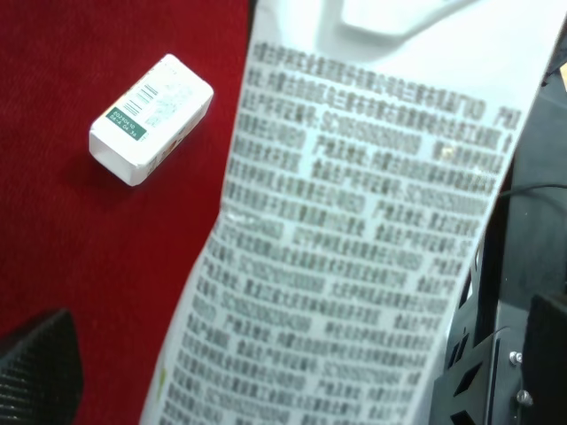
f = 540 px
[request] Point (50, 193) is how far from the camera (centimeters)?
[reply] About 35.5cm from the camera.
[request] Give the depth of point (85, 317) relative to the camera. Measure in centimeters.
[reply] 33.7cm from the camera.
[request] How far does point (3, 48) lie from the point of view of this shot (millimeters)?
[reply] Its depth is about 378mm.
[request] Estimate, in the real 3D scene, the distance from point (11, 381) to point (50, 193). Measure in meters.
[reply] They're about 0.287m apart.
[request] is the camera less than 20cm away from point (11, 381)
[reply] Yep.
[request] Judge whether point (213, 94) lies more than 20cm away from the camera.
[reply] Yep.
